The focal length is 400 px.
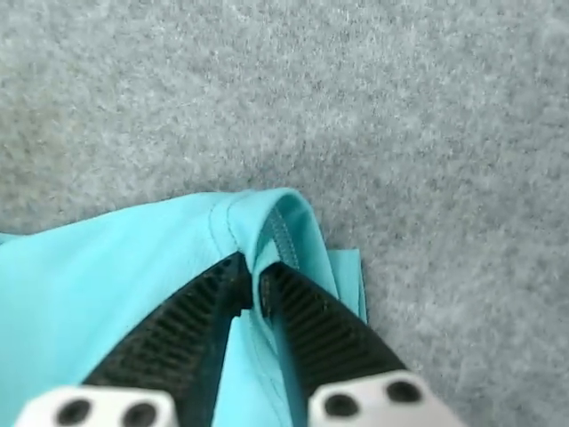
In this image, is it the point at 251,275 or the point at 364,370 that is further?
the point at 251,275

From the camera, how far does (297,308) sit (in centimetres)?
10.6

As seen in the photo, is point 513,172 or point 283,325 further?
point 513,172

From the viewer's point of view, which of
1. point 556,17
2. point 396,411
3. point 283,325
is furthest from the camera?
point 556,17

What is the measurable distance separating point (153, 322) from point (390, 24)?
0.153 m

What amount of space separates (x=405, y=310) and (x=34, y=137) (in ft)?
0.622

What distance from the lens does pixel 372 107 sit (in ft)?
0.584

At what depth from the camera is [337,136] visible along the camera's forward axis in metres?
0.180

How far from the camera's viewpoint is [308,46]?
0.177m

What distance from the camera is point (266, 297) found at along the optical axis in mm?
117

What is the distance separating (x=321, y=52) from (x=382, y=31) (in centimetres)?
2.8

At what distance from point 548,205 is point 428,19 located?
0.318 feet

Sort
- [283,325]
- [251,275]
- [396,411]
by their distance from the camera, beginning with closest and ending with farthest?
[396,411]
[283,325]
[251,275]

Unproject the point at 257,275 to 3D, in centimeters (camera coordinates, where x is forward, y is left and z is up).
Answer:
(12.7, 0.7, -2.1)

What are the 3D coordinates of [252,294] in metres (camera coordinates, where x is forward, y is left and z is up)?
(0.126, 0.008, -0.027)

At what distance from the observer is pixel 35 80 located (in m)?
0.185

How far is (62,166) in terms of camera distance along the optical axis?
0.188 metres

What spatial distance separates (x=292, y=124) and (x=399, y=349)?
0.115 metres

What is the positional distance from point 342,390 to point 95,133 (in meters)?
0.161

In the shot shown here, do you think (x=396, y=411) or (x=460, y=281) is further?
(x=460, y=281)

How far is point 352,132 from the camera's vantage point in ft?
0.589

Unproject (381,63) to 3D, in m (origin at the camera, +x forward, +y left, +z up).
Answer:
(0.176, -0.044, 0.063)

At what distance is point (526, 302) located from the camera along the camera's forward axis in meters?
0.184
